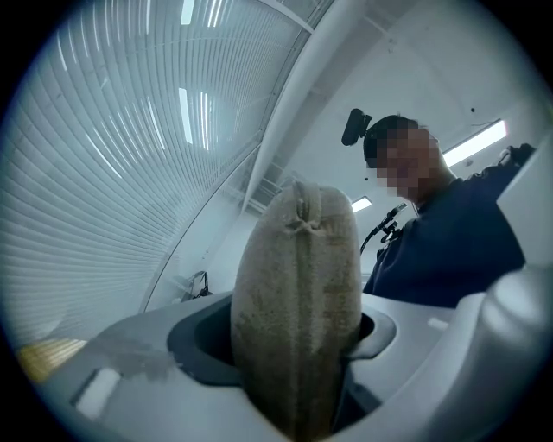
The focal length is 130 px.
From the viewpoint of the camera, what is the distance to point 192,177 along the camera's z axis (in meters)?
0.60

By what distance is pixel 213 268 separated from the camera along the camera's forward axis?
2846 mm

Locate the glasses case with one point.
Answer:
(298, 259)

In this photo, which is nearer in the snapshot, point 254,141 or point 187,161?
point 187,161

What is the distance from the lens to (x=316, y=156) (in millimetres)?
2278

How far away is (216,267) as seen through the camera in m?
2.88

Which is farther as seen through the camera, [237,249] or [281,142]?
[237,249]

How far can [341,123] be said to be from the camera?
1587mm

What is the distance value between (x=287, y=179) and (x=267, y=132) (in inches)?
77.10

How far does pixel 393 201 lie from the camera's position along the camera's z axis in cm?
229.2

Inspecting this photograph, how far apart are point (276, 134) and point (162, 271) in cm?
199.5

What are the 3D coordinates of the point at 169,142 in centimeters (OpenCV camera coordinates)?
(-39.1, -29.1, 33.7)

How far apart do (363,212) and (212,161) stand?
3.36 m

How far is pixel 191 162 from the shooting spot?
526 mm

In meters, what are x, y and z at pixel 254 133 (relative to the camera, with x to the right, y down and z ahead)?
(-0.225, -0.798, 1.009)

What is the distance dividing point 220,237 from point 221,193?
4.883ft

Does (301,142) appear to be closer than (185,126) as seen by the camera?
No

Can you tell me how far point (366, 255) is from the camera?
295.2 cm
